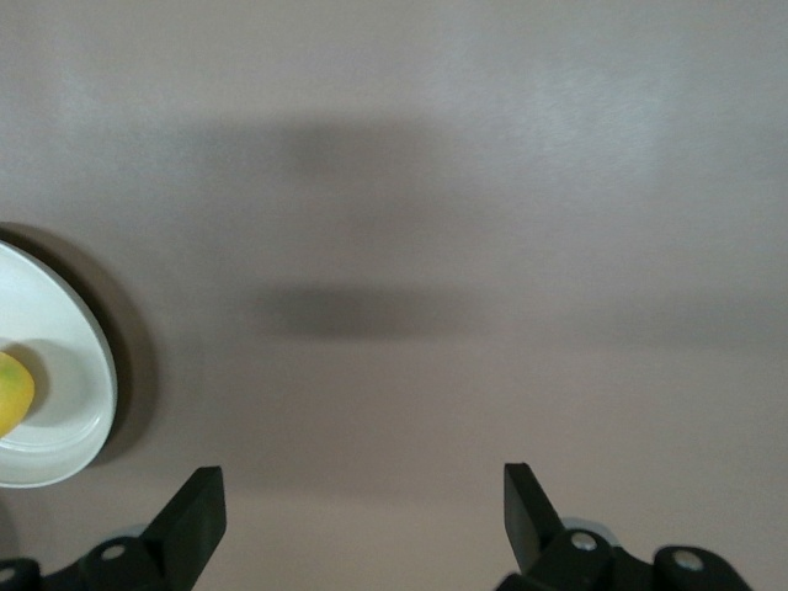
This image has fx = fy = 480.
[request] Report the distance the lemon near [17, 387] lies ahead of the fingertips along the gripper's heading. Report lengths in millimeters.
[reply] 155 mm.
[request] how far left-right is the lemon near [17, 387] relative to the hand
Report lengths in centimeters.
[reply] Left 24.3 cm.
